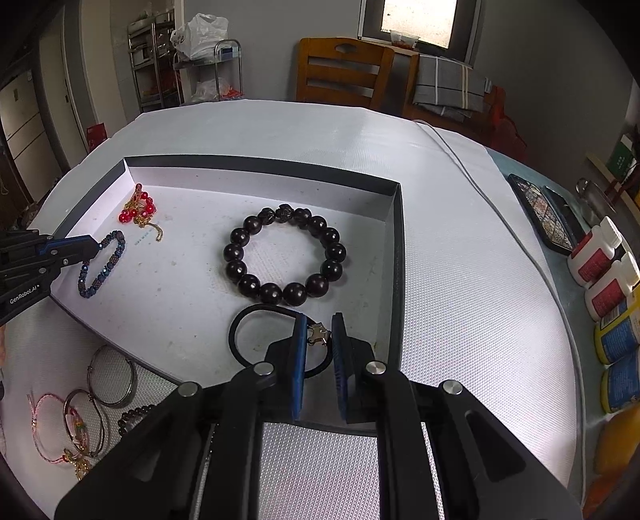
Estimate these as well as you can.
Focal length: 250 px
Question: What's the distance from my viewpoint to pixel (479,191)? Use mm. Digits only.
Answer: 257

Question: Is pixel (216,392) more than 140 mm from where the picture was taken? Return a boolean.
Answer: false

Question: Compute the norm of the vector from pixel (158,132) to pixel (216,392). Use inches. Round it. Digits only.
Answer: 18

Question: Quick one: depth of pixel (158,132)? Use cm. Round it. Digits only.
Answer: 33

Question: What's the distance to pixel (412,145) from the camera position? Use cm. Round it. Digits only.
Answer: 31

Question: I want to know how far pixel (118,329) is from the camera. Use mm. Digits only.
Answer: 127

